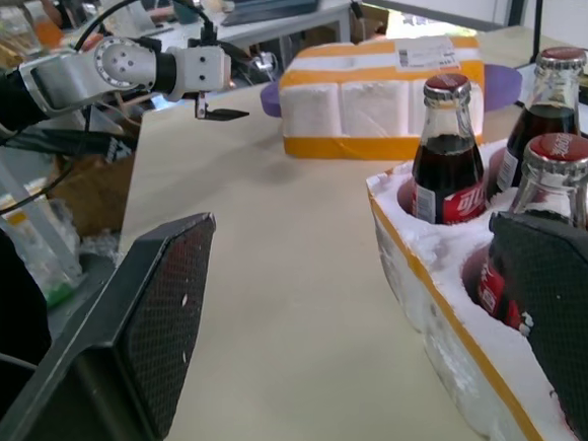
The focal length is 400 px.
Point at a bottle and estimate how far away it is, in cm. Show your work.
Location: (447, 164)
Edge pixels: (448, 74), (448, 223)
Apparent span = 223 - 74 = 149 px
Real span ≈ 9.1 cm
Depth = focal length · real span / apparent span = 400 · 9.1 / 149 = 24.4 cm
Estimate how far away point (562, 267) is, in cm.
7.5
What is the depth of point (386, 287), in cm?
34.0
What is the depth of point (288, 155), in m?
0.551
